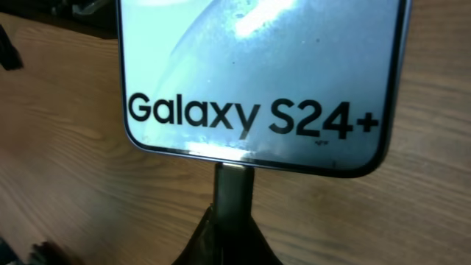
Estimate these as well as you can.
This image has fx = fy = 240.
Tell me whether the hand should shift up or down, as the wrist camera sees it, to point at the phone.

Up.

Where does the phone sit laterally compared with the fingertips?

Right by 0.7 centimetres.

